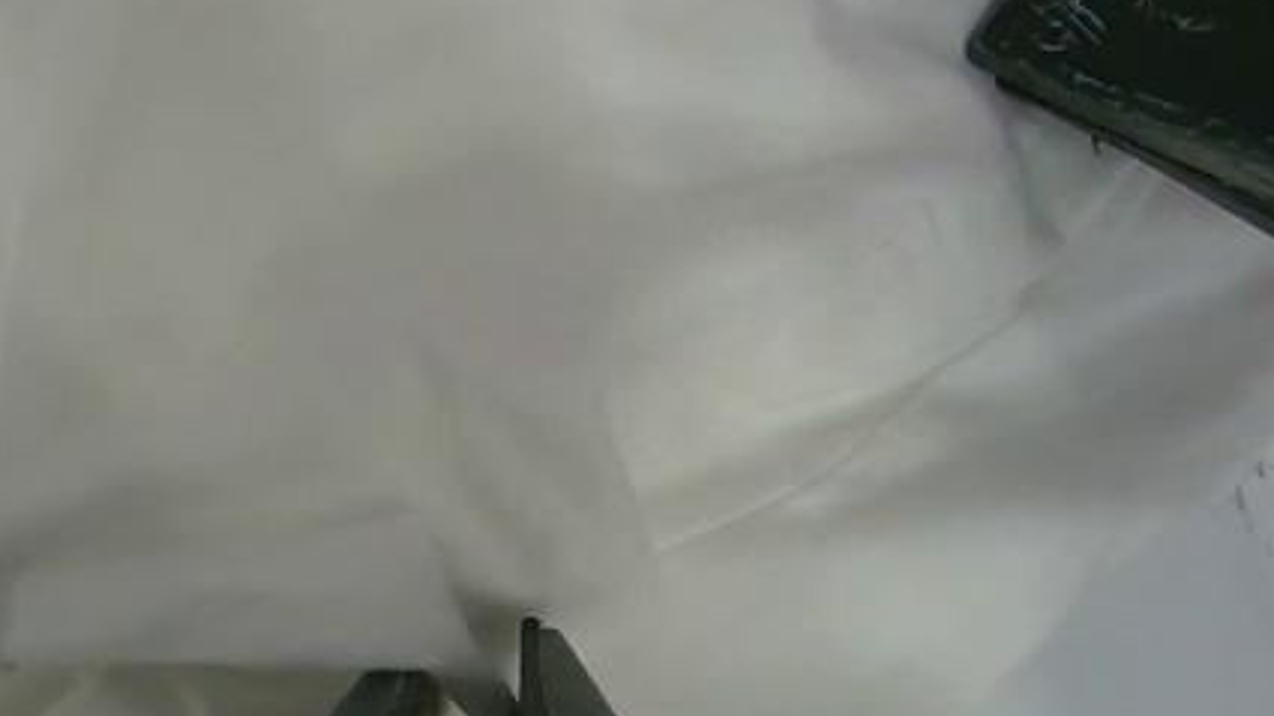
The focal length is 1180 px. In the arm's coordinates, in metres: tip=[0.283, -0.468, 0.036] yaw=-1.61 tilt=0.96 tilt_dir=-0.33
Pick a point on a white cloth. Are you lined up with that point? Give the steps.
White cloth: at (379, 226)
Where the gripper would land if lowered vertically: (430, 649)
Error right in the picture ~ -0.007 m
Error up in the picture ~ 0.058 m
Picture right, in the arm's axes = (cos(yaw), sin(yaw)) = (cos(-1.61), sin(-1.61)) = (-0.039, -0.999)
Picture up, in the arm's axes = (-sin(yaw), cos(yaw)) = (0.999, -0.039)
Move = error right * picture right + error up * picture up = -0.007 * (-0.039, -0.999) + 0.058 * (0.999, -0.039) = (0.058, 0.005) m
Goal = tip + move = (0.283, -0.468) + (0.058, 0.005) = (0.341, -0.463) m
Distance to move = sqrt(0.058**2 + 0.005**2) = 0.058 m
Lined up (within 0.02 m)? 0.058 >= 0.02, so no
